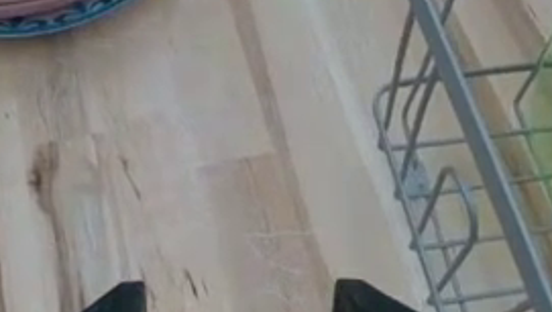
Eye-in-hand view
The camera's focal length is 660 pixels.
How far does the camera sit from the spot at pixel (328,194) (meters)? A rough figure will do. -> 0.35
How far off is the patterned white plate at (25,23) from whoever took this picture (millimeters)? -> 359
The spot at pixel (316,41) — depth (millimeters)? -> 401
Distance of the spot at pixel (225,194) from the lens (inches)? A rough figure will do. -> 14
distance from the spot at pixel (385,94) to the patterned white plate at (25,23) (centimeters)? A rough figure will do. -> 21
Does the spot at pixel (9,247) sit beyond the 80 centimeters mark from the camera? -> no
